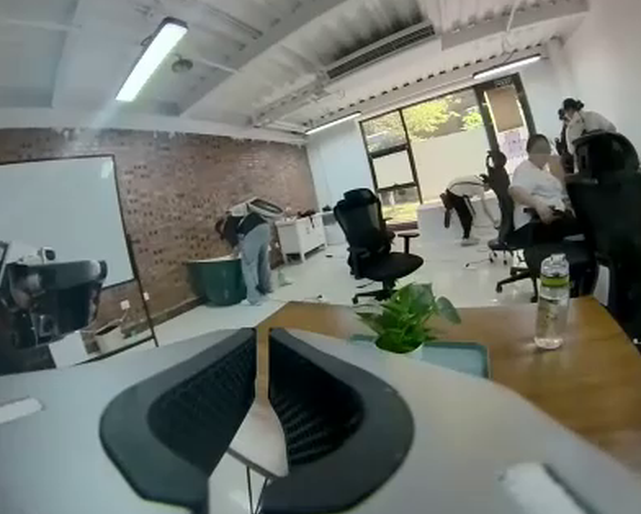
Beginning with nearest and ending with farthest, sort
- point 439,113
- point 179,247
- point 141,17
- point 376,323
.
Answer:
point 376,323
point 141,17
point 179,247
point 439,113

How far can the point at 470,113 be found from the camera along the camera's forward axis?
4.232m

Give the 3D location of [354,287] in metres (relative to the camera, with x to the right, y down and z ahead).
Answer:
(0.397, 0.358, 3.017)

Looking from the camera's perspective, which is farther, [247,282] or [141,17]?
[247,282]

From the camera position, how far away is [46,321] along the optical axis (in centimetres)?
19.4

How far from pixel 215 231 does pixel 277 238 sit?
1.426 metres

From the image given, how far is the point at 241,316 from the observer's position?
2678mm

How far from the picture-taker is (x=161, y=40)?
41.71 inches

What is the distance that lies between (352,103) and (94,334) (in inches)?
233.79

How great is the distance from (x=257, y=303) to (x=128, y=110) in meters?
2.998

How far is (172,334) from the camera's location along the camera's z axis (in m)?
2.357

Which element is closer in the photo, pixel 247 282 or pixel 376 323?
pixel 376 323

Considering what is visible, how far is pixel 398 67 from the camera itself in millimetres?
2701

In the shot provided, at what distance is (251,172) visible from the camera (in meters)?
4.077

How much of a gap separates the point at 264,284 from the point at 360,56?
10.145 feet

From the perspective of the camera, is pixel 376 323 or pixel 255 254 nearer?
pixel 376 323

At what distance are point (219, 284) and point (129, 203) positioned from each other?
58.59 inches

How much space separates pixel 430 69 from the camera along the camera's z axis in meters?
3.698

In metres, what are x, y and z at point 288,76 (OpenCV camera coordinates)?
(-0.346, -2.544, 2.908)

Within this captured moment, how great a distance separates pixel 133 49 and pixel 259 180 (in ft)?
9.882

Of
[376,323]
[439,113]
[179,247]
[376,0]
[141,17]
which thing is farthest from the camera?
[439,113]

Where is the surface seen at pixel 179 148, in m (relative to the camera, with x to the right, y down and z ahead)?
(-1.942, -1.493, 2.825)

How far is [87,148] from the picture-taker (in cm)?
175.9
